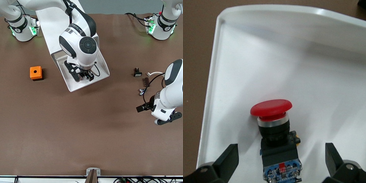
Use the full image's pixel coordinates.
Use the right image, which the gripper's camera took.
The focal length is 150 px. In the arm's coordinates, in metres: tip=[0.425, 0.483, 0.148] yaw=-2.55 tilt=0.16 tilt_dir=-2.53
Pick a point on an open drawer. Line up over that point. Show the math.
Open drawer: pixel (351, 95)
Going straight down, the gripper lands at: (281, 145)
Gap right in the picture ≈ 0.085 m
Gap up in the picture ≈ 0.053 m
Picture right, in the arm's axes = (cos(yaw), sin(yaw)) = (cos(-2.55), sin(-2.55)) = (-0.830, -0.558)
Picture up, in the arm's axes = (-sin(yaw), cos(yaw)) = (0.558, -0.830)
Move = gap right × picture right + gap up × picture up = 0.085 × (-0.830, -0.558) + 0.053 × (0.558, -0.830) = (-0.041, -0.091) m
New position = tip + move = (0.425, 0.483) + (-0.041, -0.091) = (0.384, 0.392) m
Distance to move = √((-0.041)² + (-0.091)²) = 0.100 m
Lined up before moving (within 0.02 m)? 0.100 ≥ 0.02, so no
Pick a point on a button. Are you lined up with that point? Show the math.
Button: pixel (273, 126)
Going straight down, the gripper lands at: (281, 145)
Gap right in the picture ≈ -0.010 m
Gap up in the picture ≈ 0.034 m
Picture right, in the arm's axes = (cos(yaw), sin(yaw)) = (cos(-2.55), sin(-2.55)) = (-0.830, -0.558)
Picture up, in the arm's axes = (-sin(yaw), cos(yaw)) = (0.558, -0.830)
Move = gap right × picture right + gap up × picture up = -0.010 × (-0.830, -0.558) + 0.034 × (0.558, -0.830) = (0.027, -0.023) m
New position = tip + move = (0.425, 0.483) + (0.027, -0.023) = (0.452, 0.460) m
Distance to move = √(0.027² + (-0.023)²) = 0.035 m
Lined up (within 0.02 m)? 0.035 ≥ 0.02, so no
